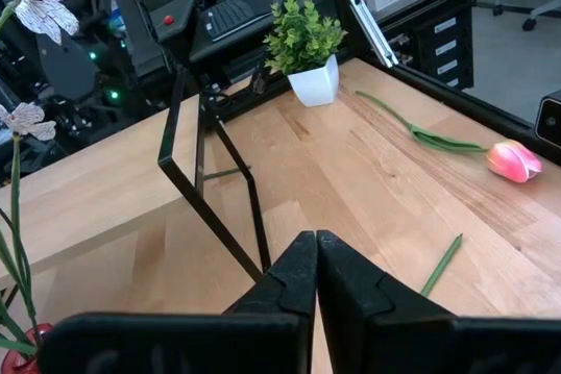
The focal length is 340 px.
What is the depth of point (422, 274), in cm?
29.1
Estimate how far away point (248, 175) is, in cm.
48.7
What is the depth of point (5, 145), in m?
1.635
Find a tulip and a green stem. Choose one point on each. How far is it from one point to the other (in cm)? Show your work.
Tulip: pixel (513, 161), depth ≈ 30.9 cm
Green stem: pixel (455, 245), depth ≈ 29.8 cm
Offset across the image ≈ 9.6 cm
Depth offset = 30.9 − 29.8 = 1.1 cm
Straight-line distance = √(offset across the image² + depth offset²) = √(9.6² + 1.1²) = 9.7 cm
